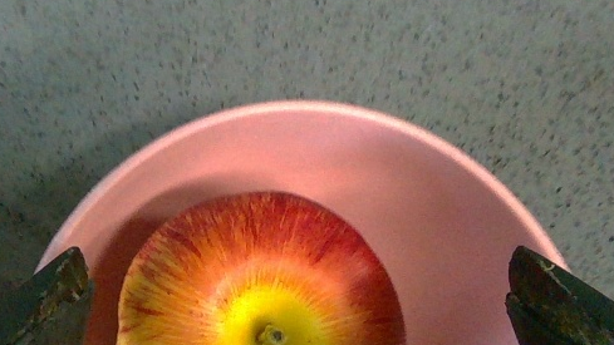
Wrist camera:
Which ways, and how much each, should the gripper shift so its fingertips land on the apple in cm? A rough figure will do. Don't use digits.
Left by zero centimetres; down by two centimetres; back by zero centimetres
